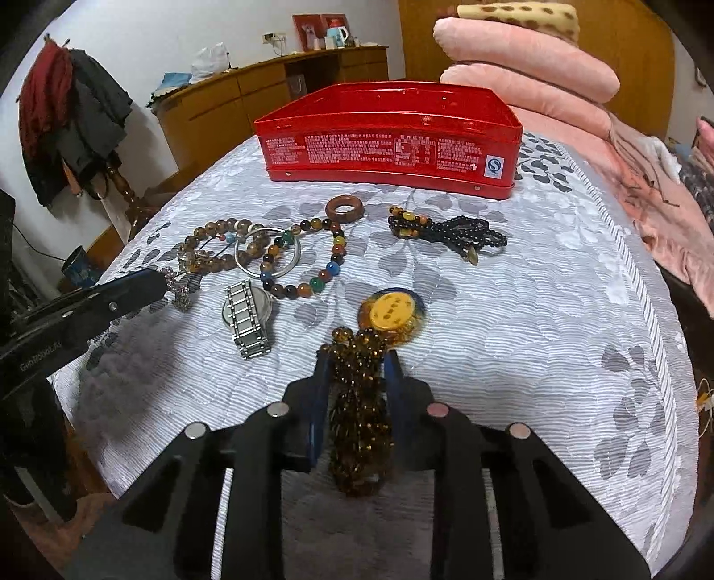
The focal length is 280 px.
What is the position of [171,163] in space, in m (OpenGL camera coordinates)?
(-1.302, 0.898, -1.424)

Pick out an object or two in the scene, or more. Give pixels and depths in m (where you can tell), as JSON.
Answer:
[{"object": "amber bead necklace", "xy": [359, 402]}, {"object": "red tin", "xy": [393, 147], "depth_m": 0.201}]

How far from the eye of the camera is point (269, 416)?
0.237ft

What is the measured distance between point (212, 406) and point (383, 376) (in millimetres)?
88

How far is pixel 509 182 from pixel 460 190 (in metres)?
0.045

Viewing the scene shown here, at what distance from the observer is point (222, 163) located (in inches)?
13.36

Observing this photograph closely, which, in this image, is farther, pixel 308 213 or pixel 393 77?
pixel 393 77

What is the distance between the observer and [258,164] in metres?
0.306

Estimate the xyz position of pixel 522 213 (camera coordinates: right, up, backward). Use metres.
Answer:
(0.135, 0.065, -0.190)

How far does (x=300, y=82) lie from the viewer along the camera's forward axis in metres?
1.510

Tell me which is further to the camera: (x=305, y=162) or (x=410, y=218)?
(x=305, y=162)

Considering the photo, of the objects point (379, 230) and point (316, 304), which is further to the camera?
point (379, 230)

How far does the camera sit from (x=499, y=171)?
18.5cm

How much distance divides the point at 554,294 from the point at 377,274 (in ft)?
0.372

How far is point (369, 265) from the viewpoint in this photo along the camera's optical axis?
0.558ft

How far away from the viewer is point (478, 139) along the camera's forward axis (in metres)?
0.172

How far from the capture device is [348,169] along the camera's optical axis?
0.756ft

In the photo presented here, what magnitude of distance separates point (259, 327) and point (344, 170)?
168mm
